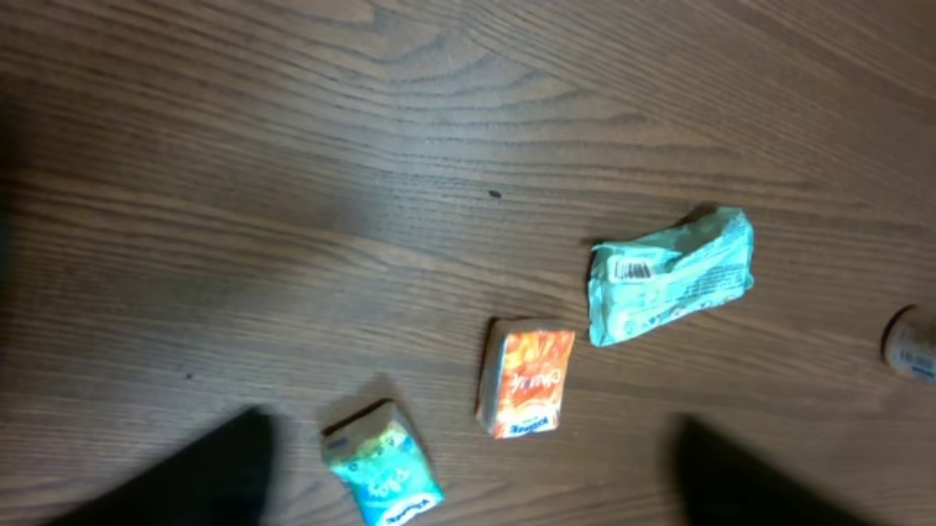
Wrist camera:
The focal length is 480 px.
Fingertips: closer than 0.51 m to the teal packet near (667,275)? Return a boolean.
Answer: true
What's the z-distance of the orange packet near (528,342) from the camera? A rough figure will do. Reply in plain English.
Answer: That's 0.30 m.
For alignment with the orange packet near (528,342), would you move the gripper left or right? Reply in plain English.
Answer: The orange packet near (528,342)? right.
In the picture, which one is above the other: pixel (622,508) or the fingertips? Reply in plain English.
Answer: The fingertips appear above pixel (622,508) in the picture.
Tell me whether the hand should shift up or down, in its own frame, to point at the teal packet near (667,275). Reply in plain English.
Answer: You'd move down.
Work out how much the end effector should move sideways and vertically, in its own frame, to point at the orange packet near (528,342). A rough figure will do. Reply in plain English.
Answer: Shift 0.04 m right and 0.10 m down.
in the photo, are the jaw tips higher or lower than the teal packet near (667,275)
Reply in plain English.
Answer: The jaw tips are lower in the photo.
